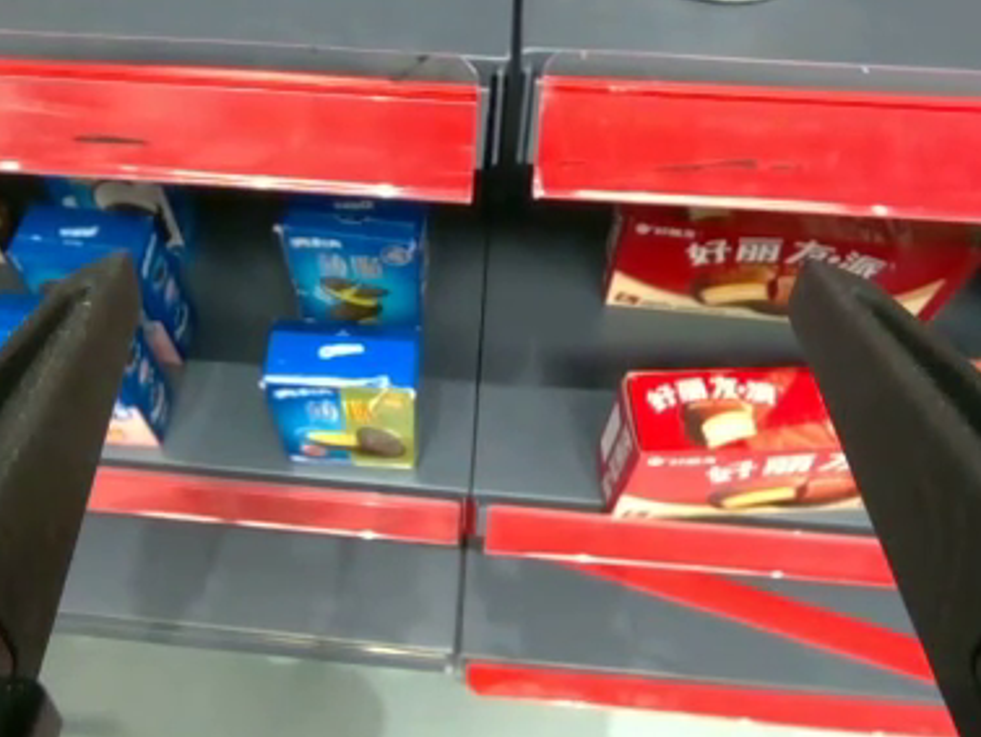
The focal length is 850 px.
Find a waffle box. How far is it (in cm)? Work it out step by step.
Pixel: (701, 259)
Opposite edges: (611, 257), (969, 277)
Size in the image = √((969 − 611)² + (277 − 257)²) = 359 px
Actual size ≈ 26.1 cm
Depth = focal length × actual size / size in the image = 850 × 26.1 / 359 = 61.8 cm
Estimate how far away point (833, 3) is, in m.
0.284
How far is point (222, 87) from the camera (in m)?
0.282
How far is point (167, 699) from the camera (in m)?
1.056
